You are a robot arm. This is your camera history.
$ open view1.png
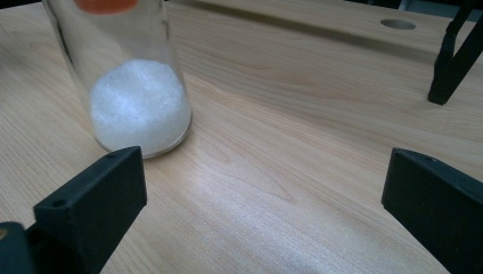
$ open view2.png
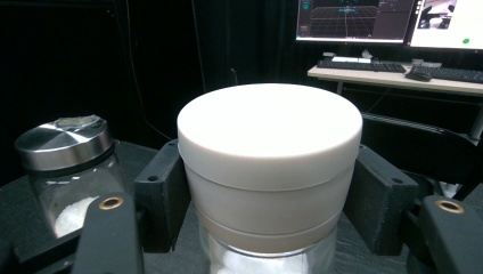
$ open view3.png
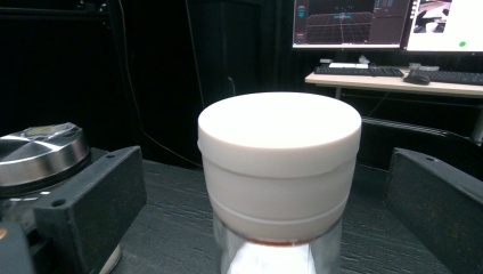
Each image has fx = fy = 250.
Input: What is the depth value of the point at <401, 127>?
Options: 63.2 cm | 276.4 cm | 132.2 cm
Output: 63.2 cm
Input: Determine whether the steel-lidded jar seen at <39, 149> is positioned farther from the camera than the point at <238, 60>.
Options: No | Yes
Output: No
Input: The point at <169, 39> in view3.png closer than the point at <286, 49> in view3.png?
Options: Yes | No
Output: Yes
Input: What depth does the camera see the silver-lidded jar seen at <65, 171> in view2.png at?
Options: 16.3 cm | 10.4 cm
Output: 16.3 cm
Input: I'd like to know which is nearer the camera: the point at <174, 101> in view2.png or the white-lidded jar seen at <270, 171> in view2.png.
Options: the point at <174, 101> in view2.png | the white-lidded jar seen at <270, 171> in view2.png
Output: the white-lidded jar seen at <270, 171> in view2.png
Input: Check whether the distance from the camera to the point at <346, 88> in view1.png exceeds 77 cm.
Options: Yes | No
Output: No
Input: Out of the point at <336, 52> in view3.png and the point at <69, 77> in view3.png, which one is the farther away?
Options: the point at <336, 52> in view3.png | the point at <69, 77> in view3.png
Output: the point at <336, 52> in view3.png
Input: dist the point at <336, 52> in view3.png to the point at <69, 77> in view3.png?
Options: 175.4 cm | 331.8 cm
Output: 175.4 cm
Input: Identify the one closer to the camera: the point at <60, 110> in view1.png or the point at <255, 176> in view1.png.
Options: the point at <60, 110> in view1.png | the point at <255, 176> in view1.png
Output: the point at <255, 176> in view1.png
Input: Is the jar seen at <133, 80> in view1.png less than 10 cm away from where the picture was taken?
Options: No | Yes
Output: No
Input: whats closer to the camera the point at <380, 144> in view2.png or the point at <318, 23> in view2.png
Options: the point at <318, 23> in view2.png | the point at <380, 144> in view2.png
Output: the point at <380, 144> in view2.png
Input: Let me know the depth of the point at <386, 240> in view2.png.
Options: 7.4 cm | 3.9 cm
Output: 7.4 cm
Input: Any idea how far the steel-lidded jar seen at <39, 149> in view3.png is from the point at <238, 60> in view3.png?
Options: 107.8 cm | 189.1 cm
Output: 189.1 cm
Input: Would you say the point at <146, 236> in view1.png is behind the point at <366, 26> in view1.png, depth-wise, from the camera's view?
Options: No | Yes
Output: No
